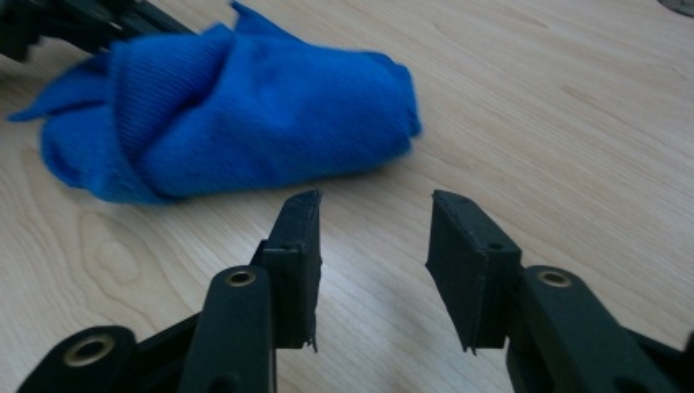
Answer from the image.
I'm checking: the point at x=99, y=82 further than 40 cm from the camera?
no

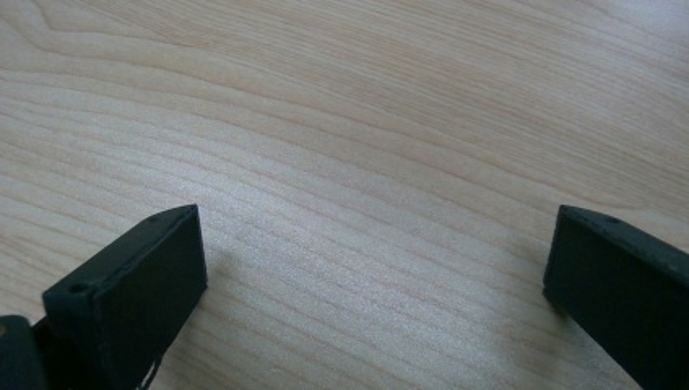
I'm checking: the point at x=171, y=273 further than 4 cm from the camera?
yes

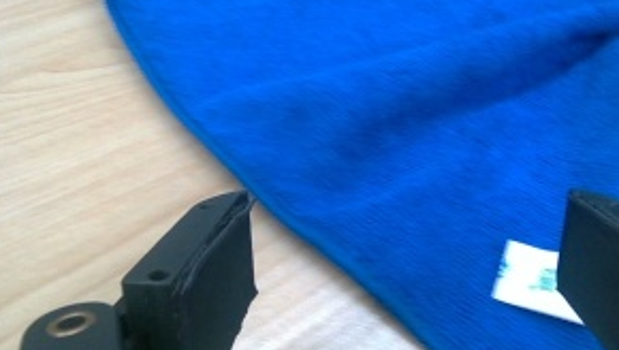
I'm checking: the point at x=33, y=1 further than 20 cm from the camera?
yes

